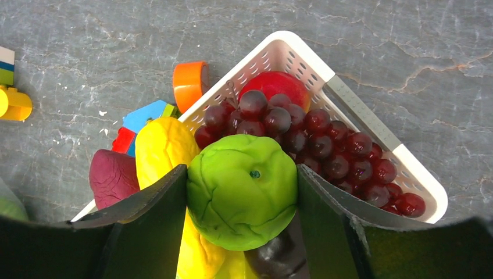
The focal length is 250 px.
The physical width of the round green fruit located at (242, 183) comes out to 5.7 centimeters.
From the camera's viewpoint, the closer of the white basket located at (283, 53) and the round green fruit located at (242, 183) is the round green fruit.
